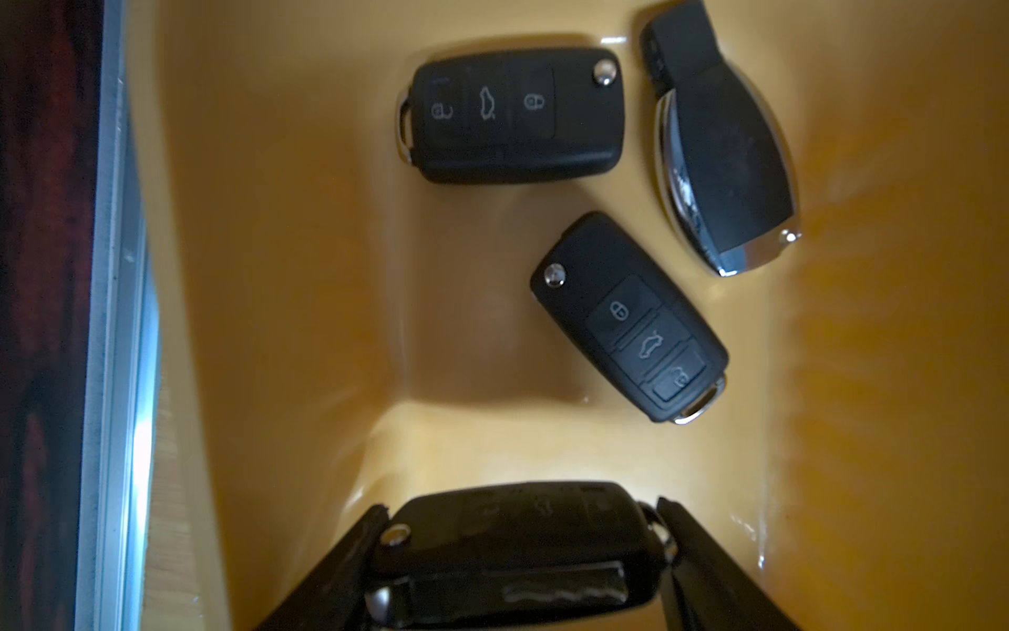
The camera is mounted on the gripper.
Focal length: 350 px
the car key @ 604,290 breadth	33 mm
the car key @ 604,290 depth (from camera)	107 mm
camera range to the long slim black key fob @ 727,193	108 mm
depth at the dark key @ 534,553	63 mm
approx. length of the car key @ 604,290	69 mm
